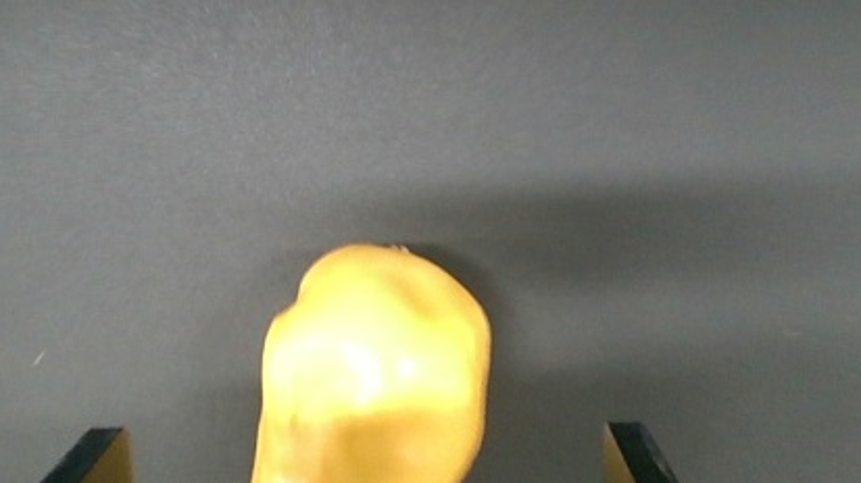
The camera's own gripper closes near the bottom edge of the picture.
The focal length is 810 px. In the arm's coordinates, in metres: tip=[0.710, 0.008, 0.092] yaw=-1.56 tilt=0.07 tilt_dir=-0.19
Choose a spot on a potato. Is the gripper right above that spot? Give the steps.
Potato: at (367, 413)
Spot straight below the gripper: (378, 422)
Offset right in the picture ~ -0.003 m
Offset up in the picture ~ 0.003 m
Picture right, in the arm's axes = (cos(yaw), sin(yaw)) = (cos(-1.56), sin(-1.56)) = (0.011, -1.000)
Picture up, in the arm's axes = (-sin(yaw), cos(yaw)) = (1.000, 0.011)
Move = offset right * picture right + offset up * picture up = -0.003 * (0.011, -1.000) + 0.003 * (1.000, 0.011) = (0.003, 0.003) m
New position = tip + move = (0.710, 0.008) + (0.003, 0.003) = (0.713, 0.011) m
Distance to move = sqrt(0.003**2 + 0.003**2) = 0.004 m
Lined up (within 0.02 m)? 0.004 < 0.02, so yes
